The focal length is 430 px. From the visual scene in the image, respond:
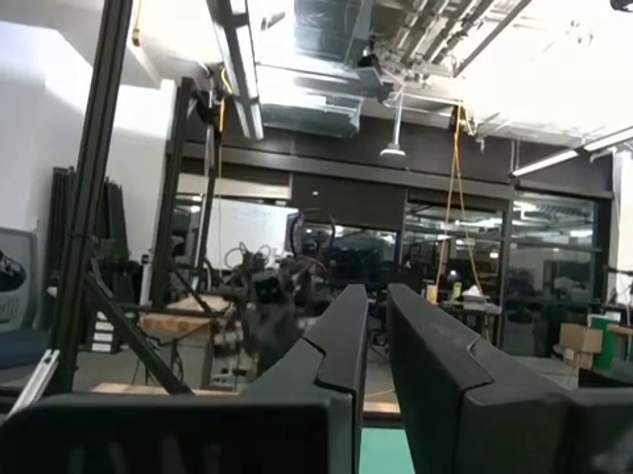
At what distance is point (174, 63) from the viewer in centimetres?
386.7

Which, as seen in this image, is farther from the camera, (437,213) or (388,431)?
(437,213)

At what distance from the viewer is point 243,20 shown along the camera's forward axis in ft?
7.88

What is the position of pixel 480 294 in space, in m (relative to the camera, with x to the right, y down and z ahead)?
(1.884, 0.656, 4.779)

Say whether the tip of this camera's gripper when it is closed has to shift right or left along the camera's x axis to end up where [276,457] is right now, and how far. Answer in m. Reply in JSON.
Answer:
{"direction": "left", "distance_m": 0.021}

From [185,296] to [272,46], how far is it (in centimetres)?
221.2

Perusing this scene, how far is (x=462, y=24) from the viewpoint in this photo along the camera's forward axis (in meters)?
2.99

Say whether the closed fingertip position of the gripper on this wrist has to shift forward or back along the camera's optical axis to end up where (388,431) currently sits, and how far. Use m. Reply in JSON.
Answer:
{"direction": "forward", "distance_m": 0.631}

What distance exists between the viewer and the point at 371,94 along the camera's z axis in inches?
148.50

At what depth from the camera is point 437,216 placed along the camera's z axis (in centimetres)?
486.3

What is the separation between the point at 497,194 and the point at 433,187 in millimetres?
771

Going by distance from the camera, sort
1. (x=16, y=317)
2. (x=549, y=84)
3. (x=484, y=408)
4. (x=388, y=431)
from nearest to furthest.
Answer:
(x=484, y=408) → (x=388, y=431) → (x=16, y=317) → (x=549, y=84)

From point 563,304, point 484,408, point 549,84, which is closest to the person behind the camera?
point 484,408

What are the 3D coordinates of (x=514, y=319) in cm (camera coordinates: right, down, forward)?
(229.5, 95.1, 478.5)

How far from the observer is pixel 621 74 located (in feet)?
10.67

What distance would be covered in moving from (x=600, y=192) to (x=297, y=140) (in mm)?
3604

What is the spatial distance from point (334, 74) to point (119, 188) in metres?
2.13

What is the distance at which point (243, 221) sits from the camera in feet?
14.64

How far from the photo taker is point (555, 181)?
4.79 metres

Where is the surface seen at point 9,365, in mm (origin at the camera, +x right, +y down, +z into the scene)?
(-1734, 730, 2532)

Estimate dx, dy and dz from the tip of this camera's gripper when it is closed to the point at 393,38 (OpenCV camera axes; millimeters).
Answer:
(597, -1592, 3221)

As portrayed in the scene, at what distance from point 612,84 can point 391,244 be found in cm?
259.0

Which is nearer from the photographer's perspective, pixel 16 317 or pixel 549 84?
pixel 16 317

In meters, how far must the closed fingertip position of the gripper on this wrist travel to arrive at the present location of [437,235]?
4.94

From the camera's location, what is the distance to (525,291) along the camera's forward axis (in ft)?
15.74

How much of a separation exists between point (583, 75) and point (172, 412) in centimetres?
424.0

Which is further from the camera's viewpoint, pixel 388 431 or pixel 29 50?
pixel 29 50
